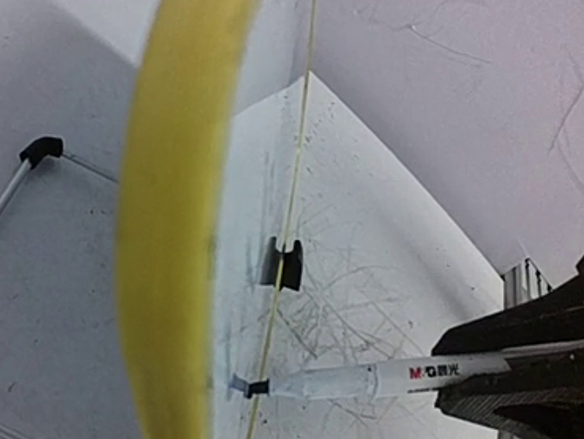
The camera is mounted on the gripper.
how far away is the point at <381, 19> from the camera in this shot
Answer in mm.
Depth: 567 mm.
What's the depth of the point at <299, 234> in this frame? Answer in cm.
38.2 cm or so.
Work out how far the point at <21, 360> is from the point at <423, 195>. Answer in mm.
~478 mm
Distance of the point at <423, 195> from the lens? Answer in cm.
Its depth is about 58.9 cm.
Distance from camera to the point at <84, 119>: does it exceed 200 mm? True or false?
true
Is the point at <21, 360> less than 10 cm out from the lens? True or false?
false
